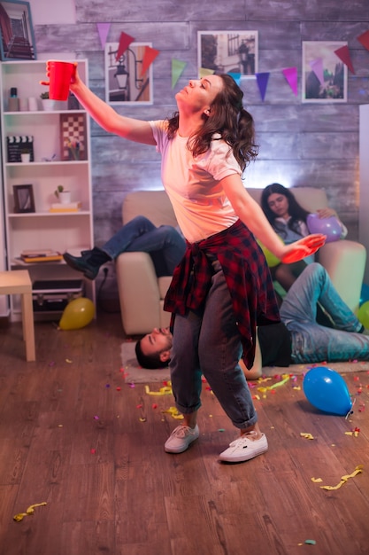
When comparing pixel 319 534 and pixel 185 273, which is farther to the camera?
pixel 185 273

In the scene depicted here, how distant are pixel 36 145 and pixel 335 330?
252 cm

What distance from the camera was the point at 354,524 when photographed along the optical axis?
7.22ft

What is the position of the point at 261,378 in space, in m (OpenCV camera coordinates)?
(0.38, 0.49, 3.71)

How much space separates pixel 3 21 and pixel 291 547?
4.05 m

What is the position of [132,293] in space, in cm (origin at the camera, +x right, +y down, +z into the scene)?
(-31, 9, 450)

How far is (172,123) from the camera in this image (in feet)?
8.52

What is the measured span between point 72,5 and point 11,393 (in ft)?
9.37

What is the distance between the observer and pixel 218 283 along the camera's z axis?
8.23ft

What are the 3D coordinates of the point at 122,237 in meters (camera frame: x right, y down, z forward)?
(-0.38, -0.24, 4.61)

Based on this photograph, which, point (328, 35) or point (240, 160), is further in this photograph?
point (328, 35)

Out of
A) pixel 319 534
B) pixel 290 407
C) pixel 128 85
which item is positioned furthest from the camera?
pixel 128 85

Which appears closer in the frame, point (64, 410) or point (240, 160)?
point (240, 160)

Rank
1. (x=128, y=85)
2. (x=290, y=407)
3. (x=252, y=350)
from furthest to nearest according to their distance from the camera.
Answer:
(x=128, y=85) > (x=290, y=407) > (x=252, y=350)

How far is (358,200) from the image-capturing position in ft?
18.0

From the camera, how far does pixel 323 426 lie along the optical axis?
304 centimetres

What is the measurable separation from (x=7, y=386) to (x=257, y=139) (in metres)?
2.63

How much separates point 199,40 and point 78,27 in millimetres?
827

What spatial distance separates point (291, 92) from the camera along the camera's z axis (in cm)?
531

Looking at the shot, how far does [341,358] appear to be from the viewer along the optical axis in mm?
3936

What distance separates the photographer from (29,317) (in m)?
4.08

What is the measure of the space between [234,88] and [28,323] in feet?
6.75

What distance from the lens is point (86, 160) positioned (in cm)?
509
